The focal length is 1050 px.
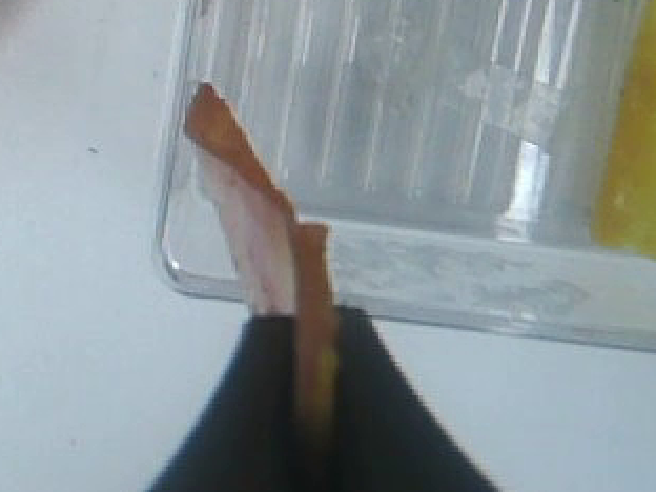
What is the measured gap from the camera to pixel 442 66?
25.5 centimetres

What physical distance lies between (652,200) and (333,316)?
0.504 feet

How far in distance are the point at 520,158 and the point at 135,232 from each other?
97 millimetres

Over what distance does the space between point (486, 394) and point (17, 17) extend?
0.505ft

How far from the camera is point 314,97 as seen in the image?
0.827 feet

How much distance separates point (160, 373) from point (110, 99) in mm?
72

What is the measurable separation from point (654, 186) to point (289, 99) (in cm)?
8.7

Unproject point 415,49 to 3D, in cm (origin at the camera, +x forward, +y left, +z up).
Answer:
(25.4, -2.1, 4.8)

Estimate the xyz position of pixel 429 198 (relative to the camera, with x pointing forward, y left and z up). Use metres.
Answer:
(0.260, -0.025, 0.012)

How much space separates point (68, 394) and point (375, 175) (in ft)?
0.315

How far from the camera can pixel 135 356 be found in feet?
0.891

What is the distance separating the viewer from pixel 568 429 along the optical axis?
29.2 cm

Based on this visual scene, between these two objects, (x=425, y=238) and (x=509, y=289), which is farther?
(x=425, y=238)

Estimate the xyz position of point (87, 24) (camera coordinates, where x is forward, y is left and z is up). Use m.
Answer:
(0.246, 0.058, 0.053)

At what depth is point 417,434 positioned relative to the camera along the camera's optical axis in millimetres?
93

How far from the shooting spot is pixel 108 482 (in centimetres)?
28.0

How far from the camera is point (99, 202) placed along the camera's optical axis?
0.260m

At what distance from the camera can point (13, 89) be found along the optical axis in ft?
0.818

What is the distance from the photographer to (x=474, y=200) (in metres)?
0.261

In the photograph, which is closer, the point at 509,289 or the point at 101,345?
the point at 509,289

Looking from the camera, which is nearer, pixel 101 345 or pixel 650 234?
pixel 650 234
